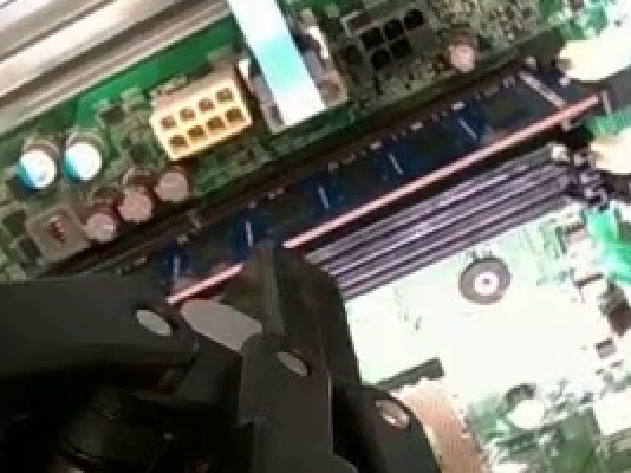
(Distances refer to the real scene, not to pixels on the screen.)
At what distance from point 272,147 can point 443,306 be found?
5.7cm

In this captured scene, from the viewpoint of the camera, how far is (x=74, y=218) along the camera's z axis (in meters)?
0.20

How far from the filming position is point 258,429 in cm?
9.6

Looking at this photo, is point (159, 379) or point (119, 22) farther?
point (119, 22)

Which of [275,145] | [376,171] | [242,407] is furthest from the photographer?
[275,145]

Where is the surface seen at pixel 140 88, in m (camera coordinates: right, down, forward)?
(-0.037, -0.031, 0.196)

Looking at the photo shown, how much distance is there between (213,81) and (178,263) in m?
0.04

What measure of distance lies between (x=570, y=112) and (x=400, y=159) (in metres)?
0.03

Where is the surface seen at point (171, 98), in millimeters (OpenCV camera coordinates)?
(-30, -28, 192)

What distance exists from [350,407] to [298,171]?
85mm

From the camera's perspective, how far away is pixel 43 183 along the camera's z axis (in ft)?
0.64

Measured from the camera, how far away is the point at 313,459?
95 millimetres

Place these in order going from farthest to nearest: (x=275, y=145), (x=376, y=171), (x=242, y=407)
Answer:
(x=275, y=145), (x=376, y=171), (x=242, y=407)

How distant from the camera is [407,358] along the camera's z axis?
23.0 cm

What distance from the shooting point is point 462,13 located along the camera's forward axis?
0.646ft

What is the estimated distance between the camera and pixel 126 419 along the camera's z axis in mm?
105

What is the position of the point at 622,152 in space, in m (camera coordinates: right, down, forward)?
(0.061, -0.016, 0.193)

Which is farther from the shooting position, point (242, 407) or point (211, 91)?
point (211, 91)

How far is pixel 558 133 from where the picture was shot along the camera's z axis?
20.3cm

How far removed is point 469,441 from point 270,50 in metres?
0.12

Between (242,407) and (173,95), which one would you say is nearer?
(242,407)

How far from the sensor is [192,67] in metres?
0.20
